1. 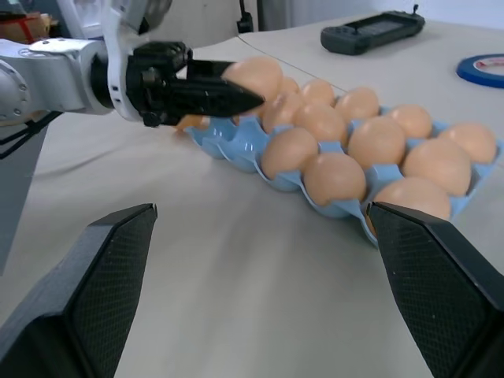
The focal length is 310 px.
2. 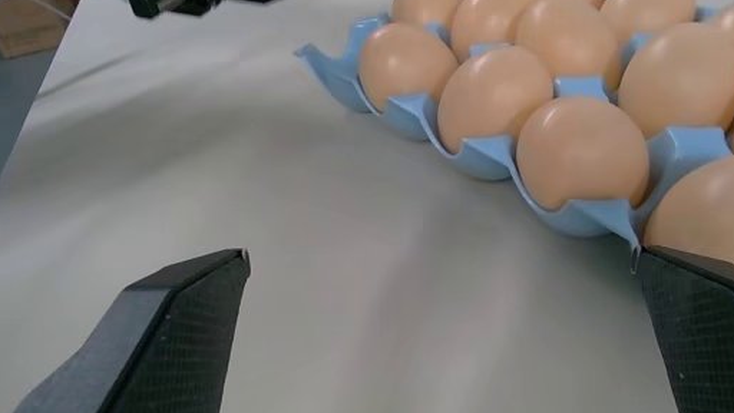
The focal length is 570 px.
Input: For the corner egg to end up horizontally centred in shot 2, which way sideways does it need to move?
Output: Left.
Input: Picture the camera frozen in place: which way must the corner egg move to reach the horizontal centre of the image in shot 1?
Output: Left.
